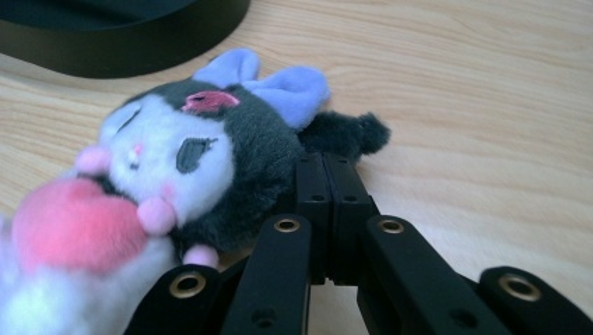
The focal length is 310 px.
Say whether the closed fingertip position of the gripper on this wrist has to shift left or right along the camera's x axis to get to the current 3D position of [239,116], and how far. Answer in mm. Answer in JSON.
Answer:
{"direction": "left", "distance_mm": 27}

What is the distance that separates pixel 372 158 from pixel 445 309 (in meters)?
0.098

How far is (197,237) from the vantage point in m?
0.086

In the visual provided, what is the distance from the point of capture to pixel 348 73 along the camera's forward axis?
17.0cm

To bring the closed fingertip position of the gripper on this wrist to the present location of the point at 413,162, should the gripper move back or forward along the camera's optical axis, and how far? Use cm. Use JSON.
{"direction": "forward", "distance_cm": 2.7}

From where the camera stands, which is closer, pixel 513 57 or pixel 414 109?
pixel 414 109

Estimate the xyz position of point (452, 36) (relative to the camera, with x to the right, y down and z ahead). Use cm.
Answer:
(9.7, -8.1, 18.7)

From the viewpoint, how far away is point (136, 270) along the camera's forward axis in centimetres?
7.5

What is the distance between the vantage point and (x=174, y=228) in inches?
3.43

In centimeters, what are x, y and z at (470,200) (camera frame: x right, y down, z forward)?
(7.5, 1.4, 13.0)

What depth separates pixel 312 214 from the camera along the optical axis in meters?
0.076

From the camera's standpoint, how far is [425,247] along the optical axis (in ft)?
0.207

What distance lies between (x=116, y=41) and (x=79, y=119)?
43mm

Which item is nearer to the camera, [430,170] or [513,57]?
[430,170]

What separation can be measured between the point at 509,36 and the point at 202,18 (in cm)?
18.5

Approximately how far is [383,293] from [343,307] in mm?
48

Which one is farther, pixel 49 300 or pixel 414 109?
pixel 414 109

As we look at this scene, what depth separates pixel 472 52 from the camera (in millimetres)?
180

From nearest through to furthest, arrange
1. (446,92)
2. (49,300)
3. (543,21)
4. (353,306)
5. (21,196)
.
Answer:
(49,300)
(353,306)
(21,196)
(446,92)
(543,21)

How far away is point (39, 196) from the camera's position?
0.262ft

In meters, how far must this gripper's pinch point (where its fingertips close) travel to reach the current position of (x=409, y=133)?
0.063

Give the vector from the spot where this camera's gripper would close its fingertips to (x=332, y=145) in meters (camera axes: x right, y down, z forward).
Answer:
(0.005, -0.015, 0.001)

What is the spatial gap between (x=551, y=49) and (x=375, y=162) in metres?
0.143

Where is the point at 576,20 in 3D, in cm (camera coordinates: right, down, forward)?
(18.2, -9.6, 19.7)

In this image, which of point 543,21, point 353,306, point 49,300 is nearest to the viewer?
point 49,300

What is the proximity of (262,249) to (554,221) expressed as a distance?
5.16 inches

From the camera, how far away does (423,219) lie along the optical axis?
12.6cm
